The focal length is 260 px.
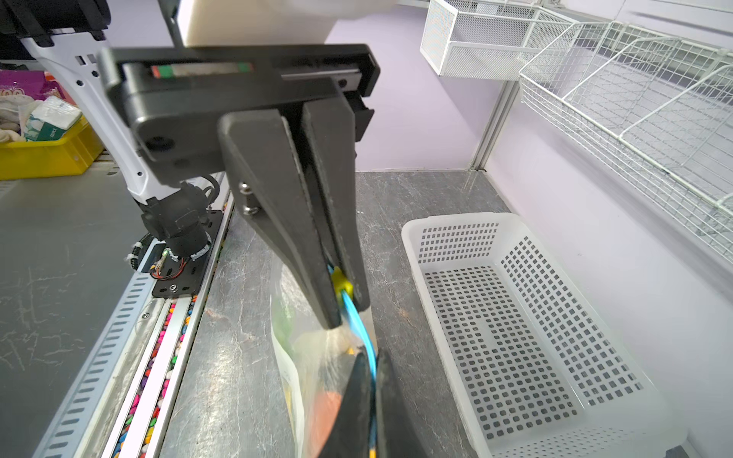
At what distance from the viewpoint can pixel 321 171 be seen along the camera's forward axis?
101 mm

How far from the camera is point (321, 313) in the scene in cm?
10.2

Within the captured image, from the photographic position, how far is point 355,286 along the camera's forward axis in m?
0.106

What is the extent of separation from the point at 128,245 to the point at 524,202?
912mm

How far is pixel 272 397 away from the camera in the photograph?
1.179 feet

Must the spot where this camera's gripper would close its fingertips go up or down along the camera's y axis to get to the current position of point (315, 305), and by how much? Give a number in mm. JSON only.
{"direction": "up", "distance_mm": 18}

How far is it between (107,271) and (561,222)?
923 mm

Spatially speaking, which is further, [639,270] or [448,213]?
[448,213]

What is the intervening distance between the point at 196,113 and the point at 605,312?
0.691 m

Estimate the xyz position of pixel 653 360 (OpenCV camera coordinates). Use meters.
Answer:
(0.471, 0.219, 0.427)

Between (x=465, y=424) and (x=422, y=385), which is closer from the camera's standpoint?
(x=465, y=424)

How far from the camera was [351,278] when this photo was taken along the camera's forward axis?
0.106 meters

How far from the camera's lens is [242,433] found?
33.1 cm

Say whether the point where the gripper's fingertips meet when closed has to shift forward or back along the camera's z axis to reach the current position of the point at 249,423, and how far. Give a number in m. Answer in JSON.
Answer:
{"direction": "forward", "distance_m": 0.244}

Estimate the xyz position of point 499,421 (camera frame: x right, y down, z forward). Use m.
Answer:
(0.181, 0.264, 0.360)

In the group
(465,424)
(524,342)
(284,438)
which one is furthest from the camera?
(524,342)

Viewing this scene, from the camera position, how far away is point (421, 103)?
0.716 meters

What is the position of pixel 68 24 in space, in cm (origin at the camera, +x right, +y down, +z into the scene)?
(-31.8, -19.1, 27.0)

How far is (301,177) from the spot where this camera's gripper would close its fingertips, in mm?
70

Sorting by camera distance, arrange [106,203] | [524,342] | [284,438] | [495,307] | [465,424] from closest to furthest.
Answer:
[465,424] → [284,438] → [524,342] → [495,307] → [106,203]

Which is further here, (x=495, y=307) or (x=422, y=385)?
(x=495, y=307)

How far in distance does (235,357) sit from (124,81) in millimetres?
410

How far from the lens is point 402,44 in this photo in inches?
24.22

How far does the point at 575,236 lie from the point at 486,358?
34.2 cm

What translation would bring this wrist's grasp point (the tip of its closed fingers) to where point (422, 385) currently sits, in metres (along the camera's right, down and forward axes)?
(0.080, 0.183, 0.294)

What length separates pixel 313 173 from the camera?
108mm

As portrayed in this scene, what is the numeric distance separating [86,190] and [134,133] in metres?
0.768
